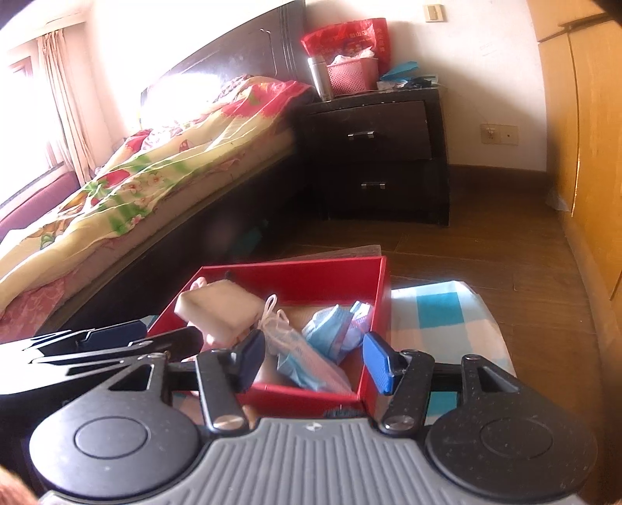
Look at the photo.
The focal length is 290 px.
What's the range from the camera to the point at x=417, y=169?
83.8cm
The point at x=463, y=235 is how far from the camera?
84.7cm
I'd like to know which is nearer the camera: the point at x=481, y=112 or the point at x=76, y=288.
The point at x=76, y=288
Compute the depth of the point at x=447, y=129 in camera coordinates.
101.2cm
